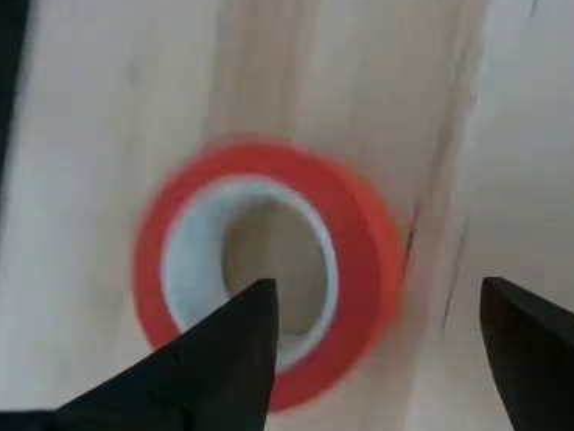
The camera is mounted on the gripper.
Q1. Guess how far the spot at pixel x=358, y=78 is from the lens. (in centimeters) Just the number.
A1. 12.7

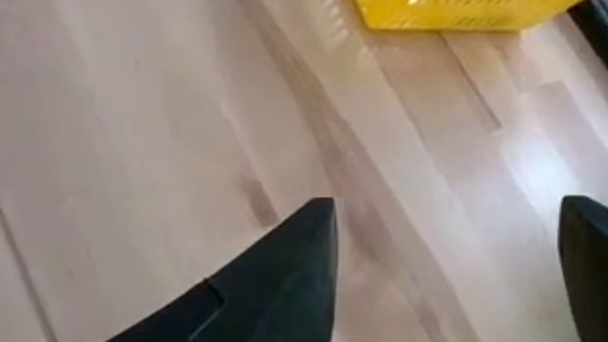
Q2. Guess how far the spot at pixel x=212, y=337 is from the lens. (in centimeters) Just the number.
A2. 6.5

